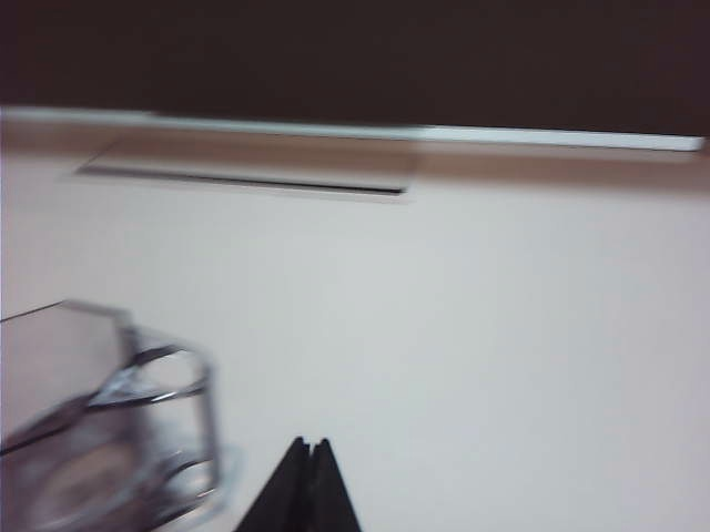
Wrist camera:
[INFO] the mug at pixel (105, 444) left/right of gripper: left
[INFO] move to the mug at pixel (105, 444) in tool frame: left by 12.8 cm, down by 13.8 cm, forward by 11.3 cm
